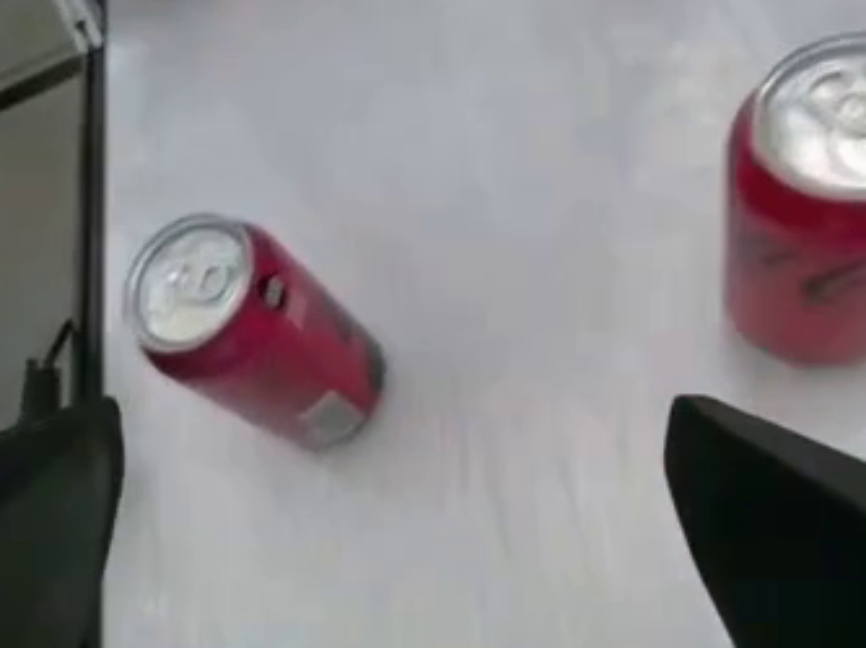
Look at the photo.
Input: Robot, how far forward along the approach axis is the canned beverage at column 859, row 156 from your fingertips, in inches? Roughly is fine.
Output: 5 inches
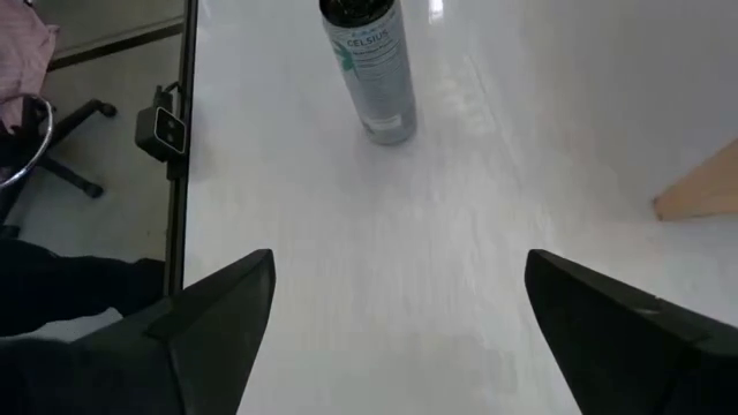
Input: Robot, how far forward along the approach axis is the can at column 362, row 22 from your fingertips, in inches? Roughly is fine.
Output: 7 inches
